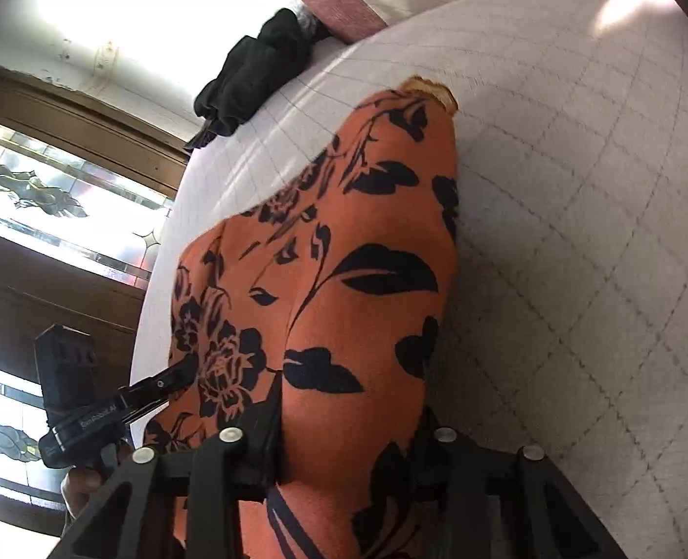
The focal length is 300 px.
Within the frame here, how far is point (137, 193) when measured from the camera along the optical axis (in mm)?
889

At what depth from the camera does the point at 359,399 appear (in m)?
0.08

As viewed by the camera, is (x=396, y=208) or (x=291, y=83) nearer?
(x=396, y=208)

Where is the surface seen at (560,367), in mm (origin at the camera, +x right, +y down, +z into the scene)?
(88, 34, 95)

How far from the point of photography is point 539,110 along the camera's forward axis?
0.440 ft

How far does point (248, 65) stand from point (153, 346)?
1.602 feet

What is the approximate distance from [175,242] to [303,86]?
36.6 cm

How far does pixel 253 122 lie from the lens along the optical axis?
0.44 metres

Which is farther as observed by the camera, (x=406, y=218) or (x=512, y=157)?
(x=512, y=157)

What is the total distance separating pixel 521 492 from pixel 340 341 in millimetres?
67

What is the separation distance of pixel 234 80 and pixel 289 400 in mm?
512

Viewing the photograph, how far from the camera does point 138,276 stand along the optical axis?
89.6 cm

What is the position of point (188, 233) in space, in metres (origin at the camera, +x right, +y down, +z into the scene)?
(-0.268, -0.082, 0.471)

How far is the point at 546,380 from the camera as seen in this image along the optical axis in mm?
98

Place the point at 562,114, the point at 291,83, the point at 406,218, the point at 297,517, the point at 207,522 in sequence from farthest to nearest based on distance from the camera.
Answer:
the point at 291,83 > the point at 562,114 > the point at 406,218 > the point at 297,517 > the point at 207,522

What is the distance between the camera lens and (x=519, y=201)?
0.428 feet

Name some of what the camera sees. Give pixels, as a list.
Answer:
- wooden glass-panelled door (35, 187)

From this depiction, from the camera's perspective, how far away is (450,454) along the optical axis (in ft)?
0.22
